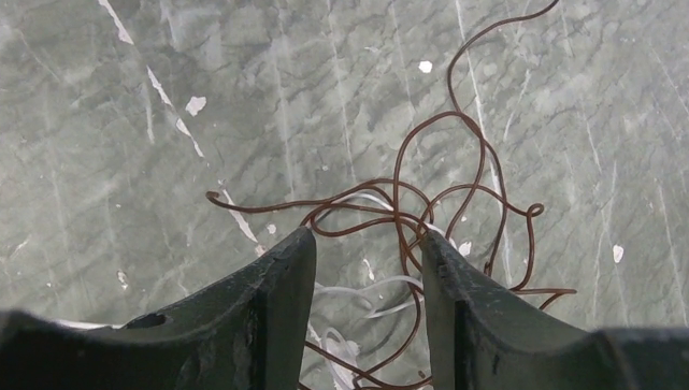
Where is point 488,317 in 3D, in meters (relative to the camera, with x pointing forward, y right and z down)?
(0.077, 0.024, 0.021)

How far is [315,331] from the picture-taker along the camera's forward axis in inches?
8.03

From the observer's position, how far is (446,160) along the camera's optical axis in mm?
232

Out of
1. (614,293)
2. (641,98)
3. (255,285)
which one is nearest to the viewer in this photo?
(255,285)

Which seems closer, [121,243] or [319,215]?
[121,243]

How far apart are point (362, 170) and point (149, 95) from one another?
0.310 ft

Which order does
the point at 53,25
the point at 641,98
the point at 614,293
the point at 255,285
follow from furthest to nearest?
1. the point at 641,98
2. the point at 614,293
3. the point at 53,25
4. the point at 255,285

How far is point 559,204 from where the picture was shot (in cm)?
25.1

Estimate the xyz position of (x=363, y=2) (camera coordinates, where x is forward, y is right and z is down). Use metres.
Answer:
(0.225, 0.010, -0.095)

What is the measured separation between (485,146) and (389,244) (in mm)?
75

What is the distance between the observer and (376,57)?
0.225m

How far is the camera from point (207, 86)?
200 mm

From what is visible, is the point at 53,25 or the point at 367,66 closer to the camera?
the point at 53,25

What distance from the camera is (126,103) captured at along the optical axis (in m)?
0.189

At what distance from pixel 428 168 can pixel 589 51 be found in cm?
13.9

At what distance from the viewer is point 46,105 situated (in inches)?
7.13

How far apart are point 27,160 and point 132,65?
0.052 m

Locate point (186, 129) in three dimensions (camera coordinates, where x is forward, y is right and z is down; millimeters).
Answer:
(195, -64, -27)

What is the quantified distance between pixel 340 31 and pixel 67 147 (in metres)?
0.124

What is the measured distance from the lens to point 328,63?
217 mm

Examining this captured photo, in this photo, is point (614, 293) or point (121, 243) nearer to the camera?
point (121, 243)

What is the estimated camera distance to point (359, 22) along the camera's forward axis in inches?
8.82

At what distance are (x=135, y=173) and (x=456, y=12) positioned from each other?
6.91 inches
